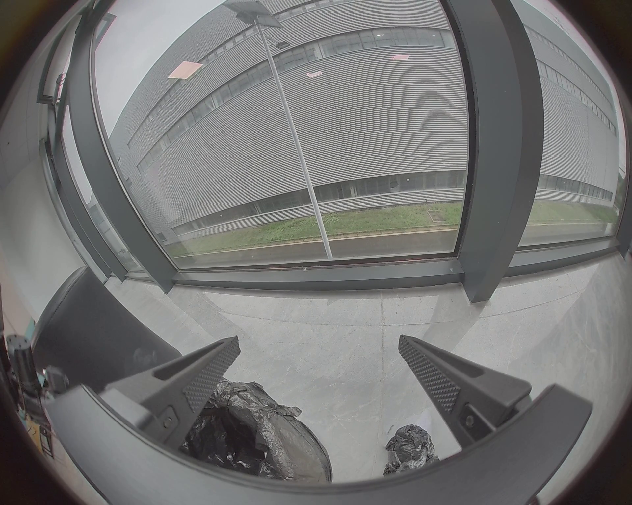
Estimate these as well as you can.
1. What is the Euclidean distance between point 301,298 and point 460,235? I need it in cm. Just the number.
51.7
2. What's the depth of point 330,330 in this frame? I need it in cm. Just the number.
43.6
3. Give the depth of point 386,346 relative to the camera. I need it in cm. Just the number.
36.0
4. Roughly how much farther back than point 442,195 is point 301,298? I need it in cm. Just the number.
19.8
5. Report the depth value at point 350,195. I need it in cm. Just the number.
42.1
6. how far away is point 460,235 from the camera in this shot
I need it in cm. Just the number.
38.2
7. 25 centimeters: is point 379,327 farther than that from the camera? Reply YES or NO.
YES
